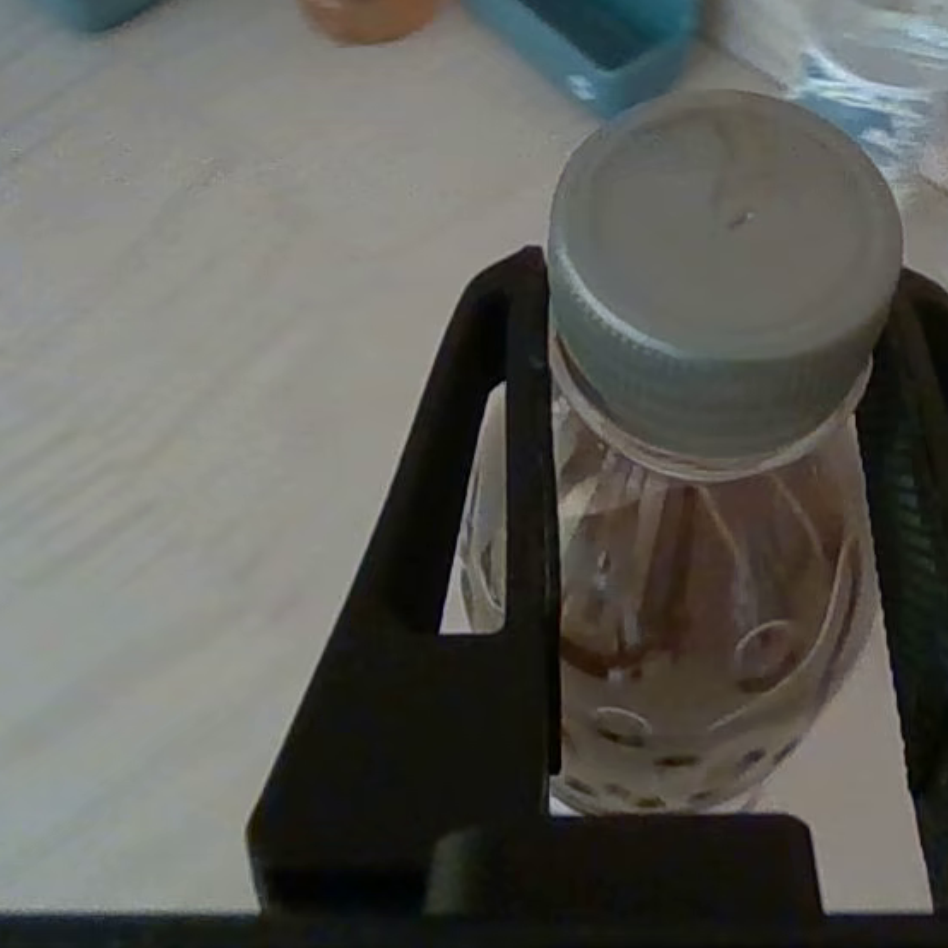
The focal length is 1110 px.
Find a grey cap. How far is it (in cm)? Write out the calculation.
Location: (728, 243)
Edges: (550, 275), (897, 275)
Span in pixels = 897 - 550 = 347 px
Real span ≈ 3.4 cm
Distance from the camera = focal length · real span / span in pixels = 1110 · 3.4 / 347 = 10.9 cm
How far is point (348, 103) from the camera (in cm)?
50.4
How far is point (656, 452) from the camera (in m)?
0.105
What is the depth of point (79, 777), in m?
0.343
